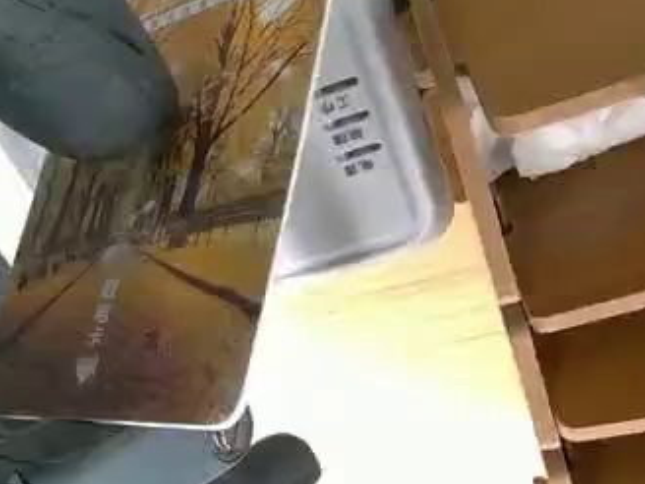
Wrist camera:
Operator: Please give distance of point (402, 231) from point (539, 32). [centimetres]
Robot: Best guess: 6 cm.
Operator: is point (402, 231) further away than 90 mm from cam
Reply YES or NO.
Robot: YES.
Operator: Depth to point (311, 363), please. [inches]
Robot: I'd estimate 10 in.
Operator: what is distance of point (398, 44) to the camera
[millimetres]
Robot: Estimated at 169 mm.
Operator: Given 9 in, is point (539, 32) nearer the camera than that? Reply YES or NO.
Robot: YES.
